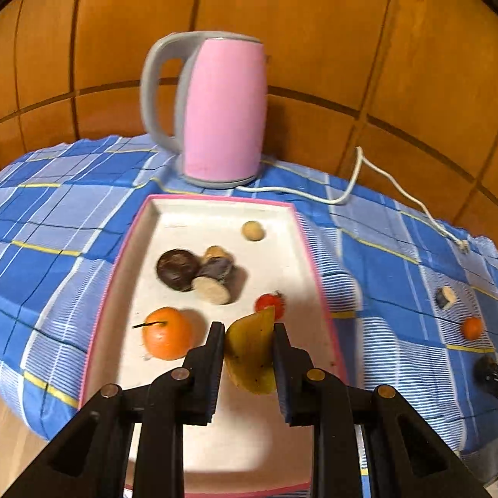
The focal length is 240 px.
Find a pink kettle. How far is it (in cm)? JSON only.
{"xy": [221, 92], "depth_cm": 24.0}
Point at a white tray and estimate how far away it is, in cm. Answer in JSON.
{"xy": [247, 452], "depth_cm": 12.9}
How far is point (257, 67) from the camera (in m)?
0.231
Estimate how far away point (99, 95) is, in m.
0.406
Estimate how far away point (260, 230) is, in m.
0.267
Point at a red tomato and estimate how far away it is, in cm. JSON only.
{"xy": [274, 300], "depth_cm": 19.5}
